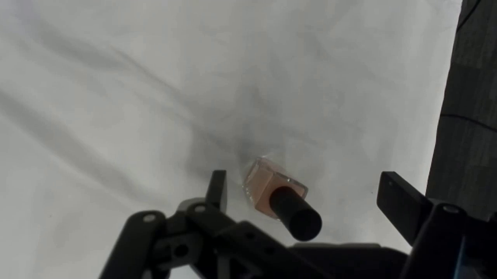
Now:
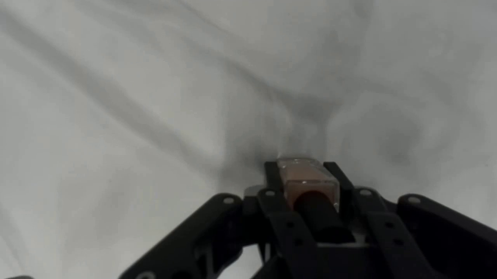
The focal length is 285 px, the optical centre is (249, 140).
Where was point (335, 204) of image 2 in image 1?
on the gripper
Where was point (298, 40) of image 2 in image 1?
[229, 94]
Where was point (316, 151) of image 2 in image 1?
[245, 184]
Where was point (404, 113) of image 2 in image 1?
[312, 152]
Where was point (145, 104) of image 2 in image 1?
[91, 144]
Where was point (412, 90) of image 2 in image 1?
[318, 134]
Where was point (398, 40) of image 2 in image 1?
[305, 97]
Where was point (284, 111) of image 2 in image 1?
[217, 150]
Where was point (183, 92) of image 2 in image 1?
[128, 134]
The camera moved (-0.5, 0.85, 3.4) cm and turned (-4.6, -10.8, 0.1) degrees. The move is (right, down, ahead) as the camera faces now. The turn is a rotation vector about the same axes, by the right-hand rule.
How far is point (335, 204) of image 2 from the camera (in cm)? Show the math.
Match in image 1: it moves with the camera, so can't triangulate
Depth ≈ 13.7 cm
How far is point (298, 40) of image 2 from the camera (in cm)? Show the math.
Match in image 1: (229, 94)
Lens distortion: small
Corrected for the turn = (229, 94) rotated by (4.6, 10.8, -0.1) degrees = (283, 70)
Parallax in y = 70 − 40 = 30 px
Pixels from centre = 70 − 140 = -70 px
Depth = (focal length × move down − pixels from centre × move ahead) ÷ parallax = (285 × 0.85 − (-70) × 3.4) ÷ 30 = (242.25 − (-238)) ÷ 30 = 480.25 ÷ 30 = 16.0 cm
